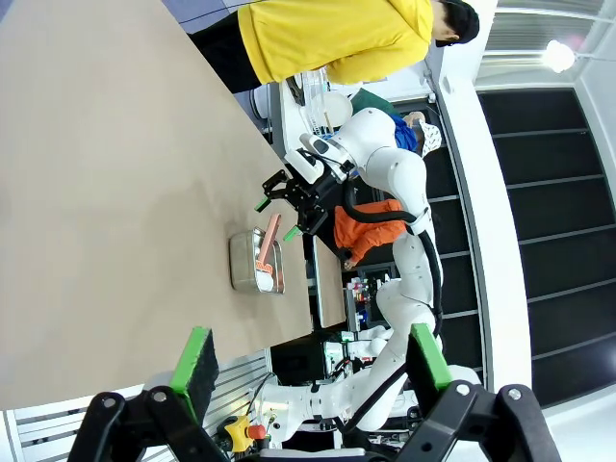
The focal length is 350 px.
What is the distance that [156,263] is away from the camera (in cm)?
42.1

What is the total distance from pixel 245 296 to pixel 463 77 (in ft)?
17.907

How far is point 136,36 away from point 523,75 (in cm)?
609.9

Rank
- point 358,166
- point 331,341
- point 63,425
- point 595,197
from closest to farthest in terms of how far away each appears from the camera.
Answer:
point 63,425 < point 358,166 < point 331,341 < point 595,197

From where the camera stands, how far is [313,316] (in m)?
1.988

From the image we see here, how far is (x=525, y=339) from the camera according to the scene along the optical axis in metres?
3.988

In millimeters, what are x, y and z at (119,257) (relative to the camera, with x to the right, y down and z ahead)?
(-209, 24, 352)

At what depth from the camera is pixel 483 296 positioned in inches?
170.84

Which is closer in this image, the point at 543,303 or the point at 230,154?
the point at 230,154

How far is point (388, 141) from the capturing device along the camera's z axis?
73.3 cm

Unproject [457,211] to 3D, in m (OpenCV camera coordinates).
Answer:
(2.187, -0.364, 4.769)

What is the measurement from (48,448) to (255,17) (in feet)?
4.240

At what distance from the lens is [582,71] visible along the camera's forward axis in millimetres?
3868

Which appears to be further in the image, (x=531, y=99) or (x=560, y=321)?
(x=531, y=99)

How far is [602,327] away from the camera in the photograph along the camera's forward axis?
11.963 ft

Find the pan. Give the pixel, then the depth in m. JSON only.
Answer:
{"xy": [251, 262], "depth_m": 0.627}

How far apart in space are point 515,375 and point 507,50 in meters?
4.739

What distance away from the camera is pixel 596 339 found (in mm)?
3650
